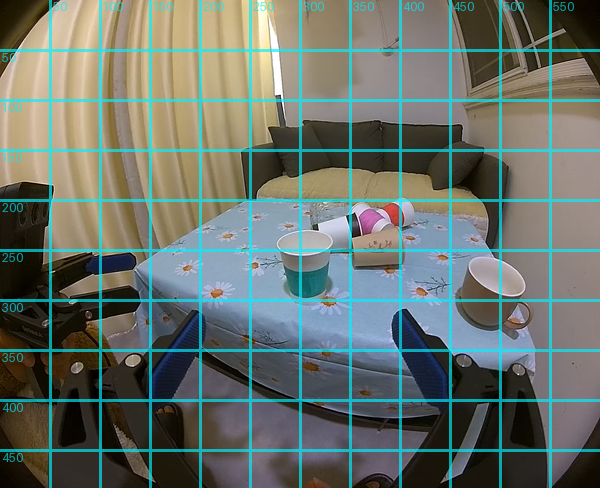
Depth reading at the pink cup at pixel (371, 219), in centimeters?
around 46.3 centimeters
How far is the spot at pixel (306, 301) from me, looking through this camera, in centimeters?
around 33.1 centimeters
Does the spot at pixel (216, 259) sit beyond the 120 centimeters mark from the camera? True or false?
false
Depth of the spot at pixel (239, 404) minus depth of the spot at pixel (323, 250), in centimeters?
around 27.0 centimeters
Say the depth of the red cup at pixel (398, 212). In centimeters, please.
around 50.1 centimeters
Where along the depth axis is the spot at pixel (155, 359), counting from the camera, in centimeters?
around 6.9 centimeters
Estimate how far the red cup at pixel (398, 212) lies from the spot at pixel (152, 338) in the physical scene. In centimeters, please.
around 70.5 centimeters
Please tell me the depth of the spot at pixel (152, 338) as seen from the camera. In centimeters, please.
around 49.3 centimeters
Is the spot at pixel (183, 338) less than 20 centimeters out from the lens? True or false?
true
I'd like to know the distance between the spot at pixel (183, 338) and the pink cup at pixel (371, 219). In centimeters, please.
around 44.0 centimeters
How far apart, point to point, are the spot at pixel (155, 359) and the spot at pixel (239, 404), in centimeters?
around 65.7 centimeters
